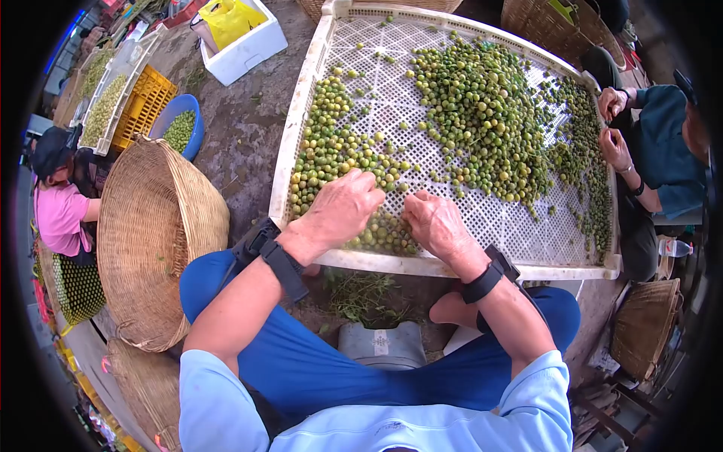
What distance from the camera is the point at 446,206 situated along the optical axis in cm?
29.7

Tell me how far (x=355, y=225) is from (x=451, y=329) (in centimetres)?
57.1

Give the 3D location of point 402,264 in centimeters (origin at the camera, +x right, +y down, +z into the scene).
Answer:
(5.0, 6.1, 33.2)

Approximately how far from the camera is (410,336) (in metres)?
0.558

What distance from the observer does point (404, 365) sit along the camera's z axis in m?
0.440

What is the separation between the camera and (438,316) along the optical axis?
58.3cm

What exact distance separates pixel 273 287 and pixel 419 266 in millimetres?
205

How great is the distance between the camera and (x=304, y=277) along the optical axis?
65.3 cm

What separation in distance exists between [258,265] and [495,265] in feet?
0.969

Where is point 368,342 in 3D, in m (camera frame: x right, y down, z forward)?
(0.002, 0.298, 0.520)

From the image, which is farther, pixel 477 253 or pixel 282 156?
pixel 282 156

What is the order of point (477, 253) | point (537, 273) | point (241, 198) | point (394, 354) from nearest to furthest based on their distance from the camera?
point (477, 253), point (537, 273), point (394, 354), point (241, 198)

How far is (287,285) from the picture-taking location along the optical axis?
0.242 meters

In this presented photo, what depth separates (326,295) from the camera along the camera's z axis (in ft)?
2.150

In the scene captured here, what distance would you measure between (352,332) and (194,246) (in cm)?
45.4

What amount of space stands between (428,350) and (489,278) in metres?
0.526

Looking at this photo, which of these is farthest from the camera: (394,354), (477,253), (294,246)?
(394,354)

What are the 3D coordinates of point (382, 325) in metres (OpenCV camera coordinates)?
(0.045, 0.307, 0.646)

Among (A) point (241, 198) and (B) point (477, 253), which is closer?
(B) point (477, 253)

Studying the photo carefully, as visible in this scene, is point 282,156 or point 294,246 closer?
point 294,246

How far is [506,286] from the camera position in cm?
25.5

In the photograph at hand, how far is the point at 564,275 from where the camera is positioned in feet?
1.060

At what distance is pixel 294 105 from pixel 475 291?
399 millimetres
